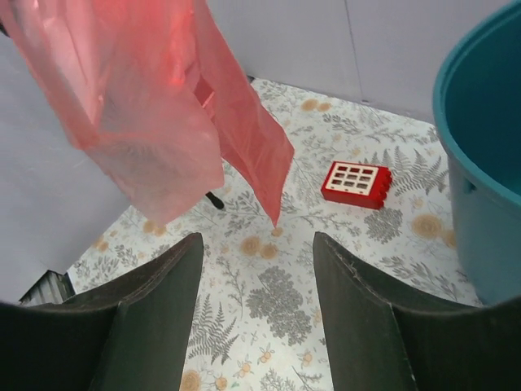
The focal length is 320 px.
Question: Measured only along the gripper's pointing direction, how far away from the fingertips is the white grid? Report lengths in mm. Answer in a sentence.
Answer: Projected onto the approach axis, the distance from the fingertips to the white grid comes to 285mm.

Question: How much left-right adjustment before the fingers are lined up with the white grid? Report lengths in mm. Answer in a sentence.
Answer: The sideways correction needed to align the end effector with the white grid is 151mm right.

